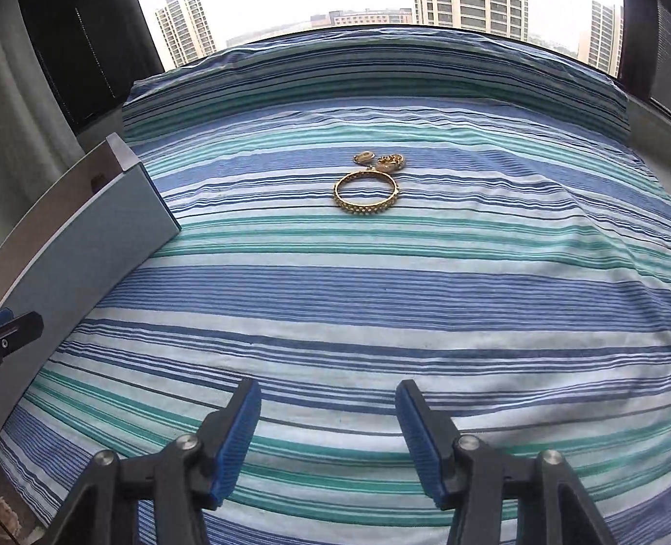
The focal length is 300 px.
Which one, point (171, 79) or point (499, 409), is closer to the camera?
point (499, 409)

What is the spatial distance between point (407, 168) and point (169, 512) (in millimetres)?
350

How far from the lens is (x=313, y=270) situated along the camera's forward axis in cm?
24.4

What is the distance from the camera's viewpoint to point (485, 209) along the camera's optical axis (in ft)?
0.873

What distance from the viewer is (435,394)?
0.167 meters

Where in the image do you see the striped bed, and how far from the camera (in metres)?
[380, 299], 0.218 metres

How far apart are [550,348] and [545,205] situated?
17.4 cm

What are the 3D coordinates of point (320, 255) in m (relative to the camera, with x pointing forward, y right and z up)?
(0.254, -0.013, 0.015)

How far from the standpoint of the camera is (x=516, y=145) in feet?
1.121

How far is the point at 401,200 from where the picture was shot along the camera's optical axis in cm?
28.6

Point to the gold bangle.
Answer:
[366, 193]

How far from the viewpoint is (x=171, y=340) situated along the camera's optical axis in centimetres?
22.0

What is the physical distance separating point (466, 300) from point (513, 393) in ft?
0.253

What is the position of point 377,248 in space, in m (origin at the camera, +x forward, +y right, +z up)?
(0.251, 0.035, 0.021)

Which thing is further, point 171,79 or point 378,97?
point 171,79

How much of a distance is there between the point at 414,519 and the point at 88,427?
27.7 cm

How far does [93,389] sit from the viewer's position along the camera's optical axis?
0.641 feet

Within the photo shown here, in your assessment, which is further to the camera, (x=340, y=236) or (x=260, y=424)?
(x=340, y=236)

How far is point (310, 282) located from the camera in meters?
0.236
